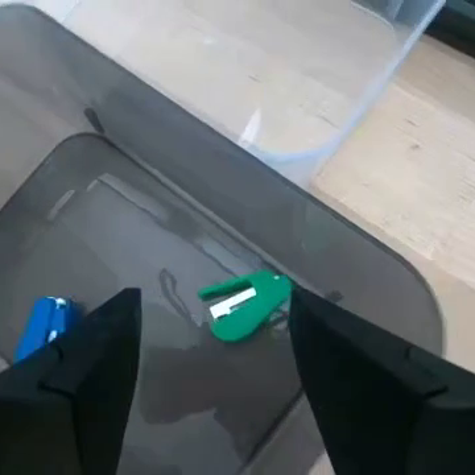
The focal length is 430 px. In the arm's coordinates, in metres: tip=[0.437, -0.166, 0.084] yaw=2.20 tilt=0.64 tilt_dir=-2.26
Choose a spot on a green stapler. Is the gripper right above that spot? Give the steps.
Green stapler: pixel (242, 302)
Going straight down, the gripper lands at: (240, 327)
Gap right in the picture ~ 0.001 m
Gap up in the picture ~ 0.010 m
Picture right, in the arm's axes = (cos(yaw), sin(yaw)) = (cos(2.20), sin(2.20)) = (-0.589, 0.808)
Picture up, in the arm's axes = (-sin(yaw), cos(yaw)) = (-0.808, -0.589)
Move = gap right * picture right + gap up * picture up = 0.001 * (-0.589, 0.808) + 0.010 * (-0.808, -0.589) = (-0.009, -0.005) m
New position = tip + move = (0.437, -0.166) + (-0.009, -0.005) = (0.428, -0.171) m
Length of the move = sqrt((-0.009)**2 + (-0.005)**2) = 0.010 m
Lined up (within 0.02 m)? 0.010 < 0.02, so yes
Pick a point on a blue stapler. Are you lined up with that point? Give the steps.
Blue stapler: pixel (41, 327)
Going straight down, the gripper lands at: (240, 327)
Gap right in the picture ~ -0.092 m
Gap up in the picture ~ 0.000 m
Picture right, in the arm's axes = (cos(yaw), sin(yaw)) = (cos(2.20), sin(2.20)) = (-0.589, 0.808)
Picture up, in the arm's axes = (-sin(yaw), cos(yaw)) = (-0.808, -0.589)
Move = gap right * picture right + gap up * picture up = -0.092 * (-0.589, 0.808) + 0.000 * (-0.808, -0.589) = (0.054, -0.074) m
New position = tip + move = (0.437, -0.166) + (0.054, -0.074) = (0.491, -0.240) m
Length of the move = sqrt(0.054**2 + (-0.074)**2) = 0.092 m
Lined up (within 0.02 m)? 0.092 >= 0.02, so no
